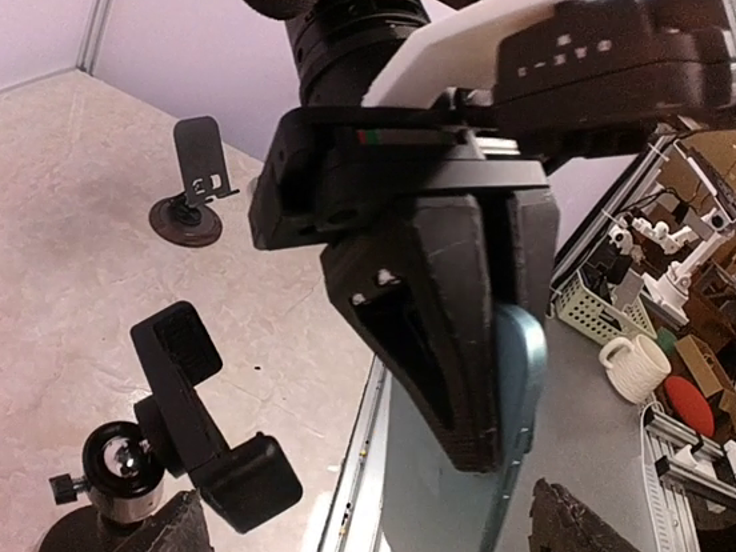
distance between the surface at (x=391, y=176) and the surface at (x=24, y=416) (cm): 34.8
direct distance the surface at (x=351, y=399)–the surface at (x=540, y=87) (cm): 42.3
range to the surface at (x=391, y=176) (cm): 11.0
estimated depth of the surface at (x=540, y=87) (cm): 7.8
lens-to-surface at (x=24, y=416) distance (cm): 28.5
